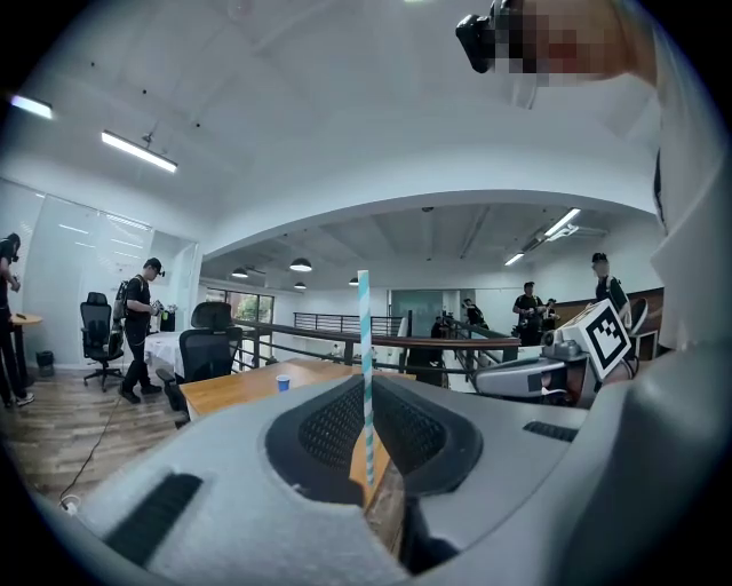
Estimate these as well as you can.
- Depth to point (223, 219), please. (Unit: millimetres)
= 2576
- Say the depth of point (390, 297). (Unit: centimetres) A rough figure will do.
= 677
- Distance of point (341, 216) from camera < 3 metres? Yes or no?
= yes
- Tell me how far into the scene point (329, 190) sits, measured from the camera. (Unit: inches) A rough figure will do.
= 65
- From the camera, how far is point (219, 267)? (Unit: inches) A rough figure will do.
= 185
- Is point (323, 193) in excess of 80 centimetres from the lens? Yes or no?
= yes
